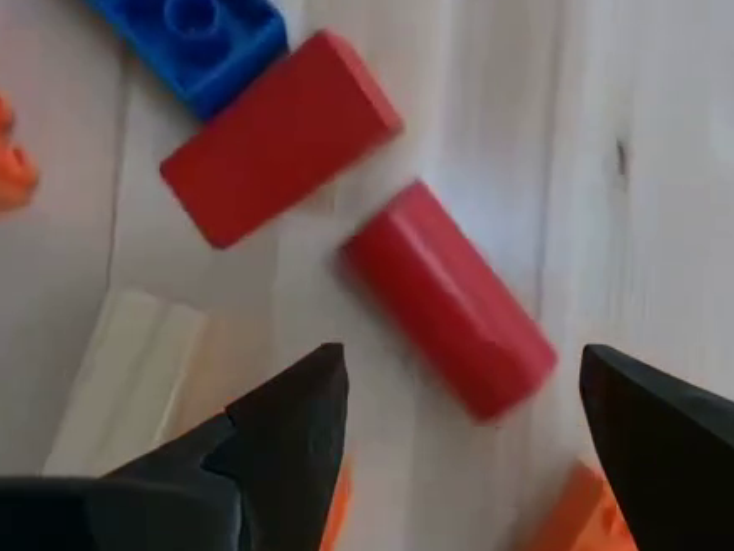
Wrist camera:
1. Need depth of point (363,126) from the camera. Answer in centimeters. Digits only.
14.0
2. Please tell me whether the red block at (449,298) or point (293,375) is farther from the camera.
red block at (449,298)
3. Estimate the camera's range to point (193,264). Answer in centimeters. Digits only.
15.6
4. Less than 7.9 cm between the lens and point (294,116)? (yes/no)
No.
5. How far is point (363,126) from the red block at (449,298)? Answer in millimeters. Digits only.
48
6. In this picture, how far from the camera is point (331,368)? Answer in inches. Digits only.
3.7
